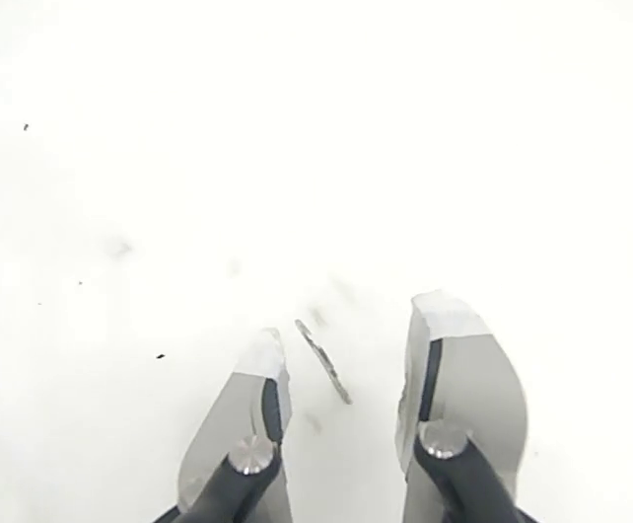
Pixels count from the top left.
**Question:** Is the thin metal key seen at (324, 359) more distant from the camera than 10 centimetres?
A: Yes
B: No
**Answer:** A

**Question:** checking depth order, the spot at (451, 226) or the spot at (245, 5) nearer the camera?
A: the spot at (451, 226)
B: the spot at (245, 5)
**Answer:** A

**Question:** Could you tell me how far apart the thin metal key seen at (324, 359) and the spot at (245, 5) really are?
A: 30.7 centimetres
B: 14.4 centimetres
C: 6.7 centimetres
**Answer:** B

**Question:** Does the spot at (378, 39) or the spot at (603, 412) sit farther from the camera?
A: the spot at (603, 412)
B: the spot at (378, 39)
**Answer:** B

